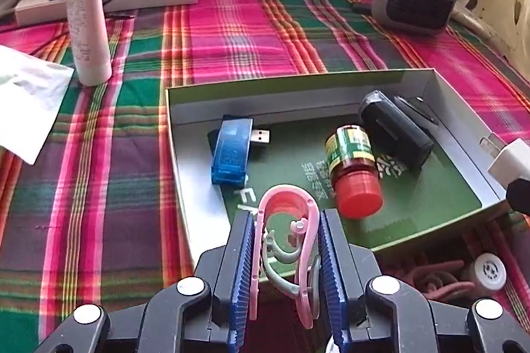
In this photo, of the power strip and the white tube, the more distant one is the power strip.
For the blue USB meter, the width is 0.022 m.
The 3D distance between the white tube at pixel [90, 48] and the power strip at pixel [40, 5] comes to 0.199 m.
